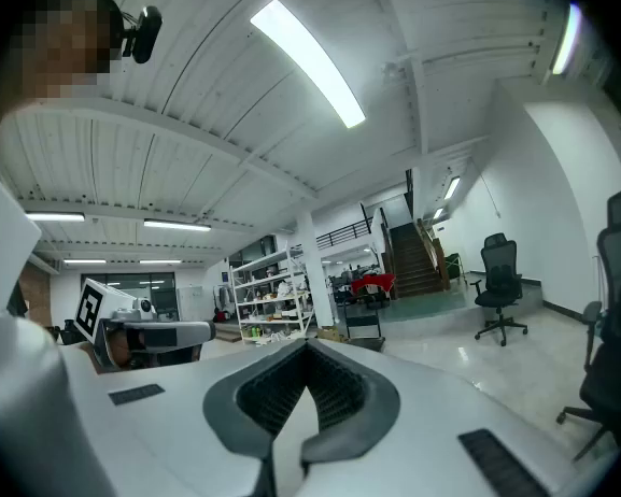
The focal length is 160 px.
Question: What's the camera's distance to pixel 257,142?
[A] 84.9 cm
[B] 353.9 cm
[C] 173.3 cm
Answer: C

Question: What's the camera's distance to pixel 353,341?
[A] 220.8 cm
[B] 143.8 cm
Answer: A

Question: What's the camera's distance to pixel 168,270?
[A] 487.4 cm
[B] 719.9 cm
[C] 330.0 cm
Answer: A

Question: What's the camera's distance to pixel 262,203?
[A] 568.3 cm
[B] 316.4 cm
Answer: B

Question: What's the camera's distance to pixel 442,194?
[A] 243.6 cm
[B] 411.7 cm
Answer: B

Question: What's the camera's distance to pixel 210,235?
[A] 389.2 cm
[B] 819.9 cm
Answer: A

